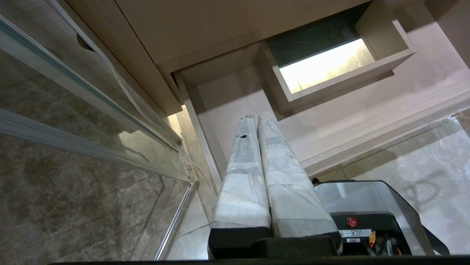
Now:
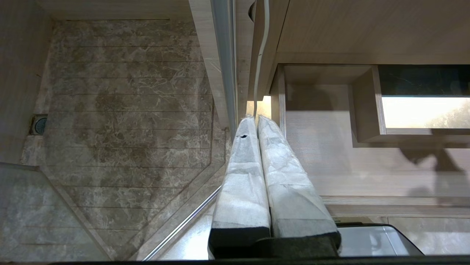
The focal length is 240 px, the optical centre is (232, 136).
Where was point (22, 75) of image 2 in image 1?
out of view
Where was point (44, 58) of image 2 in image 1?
out of view
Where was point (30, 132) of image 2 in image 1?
out of view
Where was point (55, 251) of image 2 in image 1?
out of view
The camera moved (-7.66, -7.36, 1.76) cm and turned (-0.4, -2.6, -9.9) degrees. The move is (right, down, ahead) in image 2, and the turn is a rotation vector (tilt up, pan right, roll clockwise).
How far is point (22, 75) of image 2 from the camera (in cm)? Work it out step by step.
Same point in image 1: out of view, so can't triangulate
Depth ≈ 102.1 cm
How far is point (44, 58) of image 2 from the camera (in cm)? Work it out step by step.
Same point in image 1: out of view, so can't triangulate
Depth ≈ 112.2 cm
